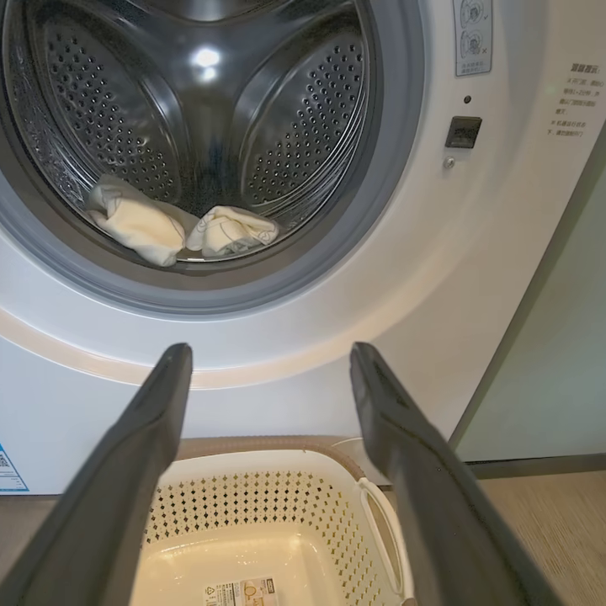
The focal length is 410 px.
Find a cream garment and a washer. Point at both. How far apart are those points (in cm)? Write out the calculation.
Cream garment: at (230, 232), depth ~ 41.7 cm
Washer: at (439, 98), depth ~ 28.8 cm
Offset in the image plane ~ 17.7 cm
Depth offset = 41.7 - 28.8 = 12.9 cm
Straight-line distance = sqrt(offset in the image plane**2 + depth offset**2) = sqrt(17.7**2 + 12.9**2) = 21.9 cm
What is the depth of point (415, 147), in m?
0.310
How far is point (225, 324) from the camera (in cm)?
40.1
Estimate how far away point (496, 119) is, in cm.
29.5
